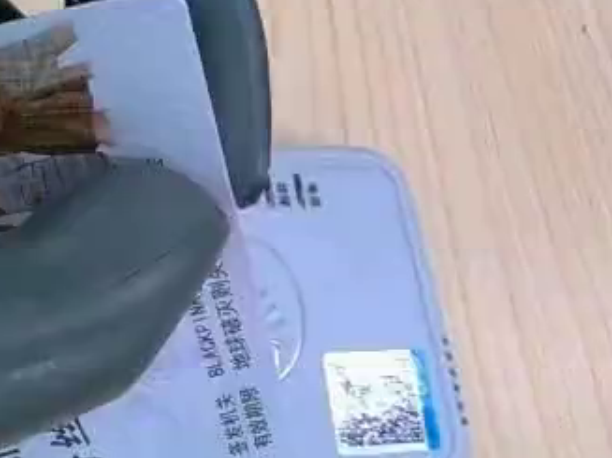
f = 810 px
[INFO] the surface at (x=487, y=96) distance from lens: 0.283 m.
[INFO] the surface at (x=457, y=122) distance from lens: 0.274 m.
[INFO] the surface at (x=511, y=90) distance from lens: 0.289 m.
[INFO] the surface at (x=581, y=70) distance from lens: 0.306 m.
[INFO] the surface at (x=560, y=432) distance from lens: 0.237 m.
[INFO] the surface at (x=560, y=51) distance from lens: 0.306 m.
